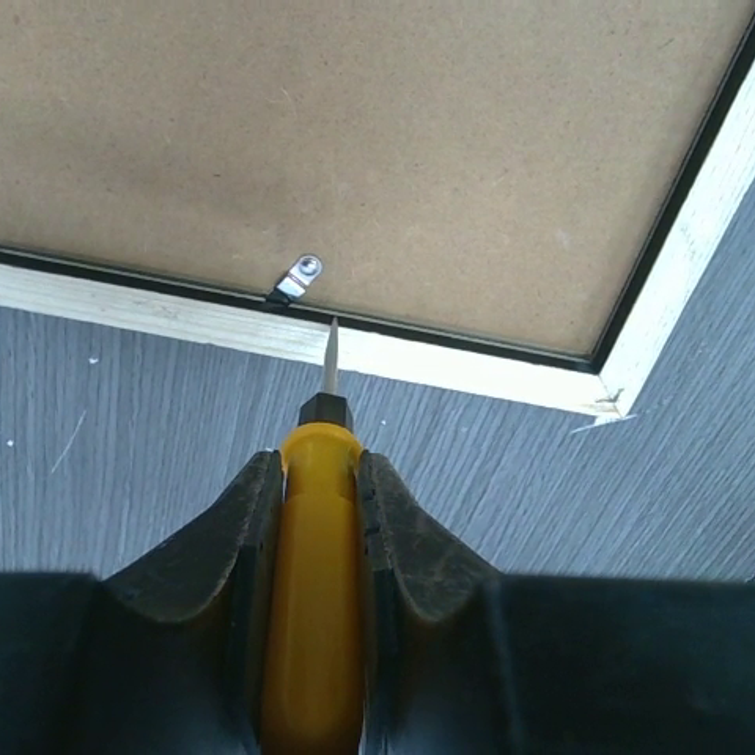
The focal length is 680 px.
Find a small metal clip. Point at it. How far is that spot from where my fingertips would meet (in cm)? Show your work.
Where the fingertips would meet: at (313, 463), depth ~ 14.9 cm
Small metal clip: at (290, 287), depth ~ 21.3 cm
Ahead = object depth - fingertip depth = 21.3 - 14.9 = 6.4 cm
Right of the fingertips ~ -0.8 cm
Down from the fingertips ~ -4.7 cm
Distance = sqrt(ahead**2 + right**2 + down**2) = sqrt(6.4**2 + (-0.8)**2 + (-4.7)**2) = 8.0 cm
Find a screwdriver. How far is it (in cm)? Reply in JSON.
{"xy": [313, 691], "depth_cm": 9.0}
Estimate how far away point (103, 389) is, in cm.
25.1
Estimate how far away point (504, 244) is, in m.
0.20
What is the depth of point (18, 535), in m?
0.29
